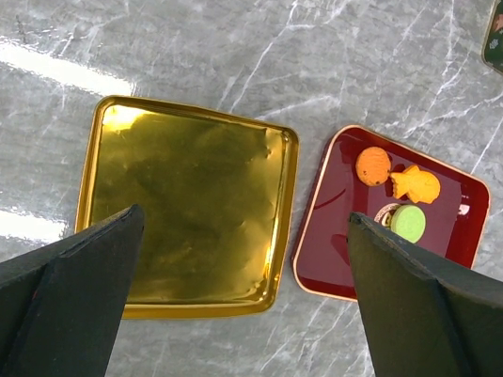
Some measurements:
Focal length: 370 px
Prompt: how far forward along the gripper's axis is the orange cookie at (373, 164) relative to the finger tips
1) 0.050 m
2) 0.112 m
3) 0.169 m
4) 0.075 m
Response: 3)

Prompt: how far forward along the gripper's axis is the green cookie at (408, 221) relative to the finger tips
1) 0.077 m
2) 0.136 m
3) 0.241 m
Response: 2)

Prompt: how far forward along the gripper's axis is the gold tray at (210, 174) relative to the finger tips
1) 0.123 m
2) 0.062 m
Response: 1)

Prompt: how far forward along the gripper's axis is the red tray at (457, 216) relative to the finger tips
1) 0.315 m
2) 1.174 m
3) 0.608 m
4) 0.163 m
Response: 4)

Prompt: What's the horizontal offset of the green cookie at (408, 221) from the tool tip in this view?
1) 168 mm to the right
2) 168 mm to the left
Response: 1)

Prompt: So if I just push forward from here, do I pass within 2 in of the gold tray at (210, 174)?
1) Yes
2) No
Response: 2)

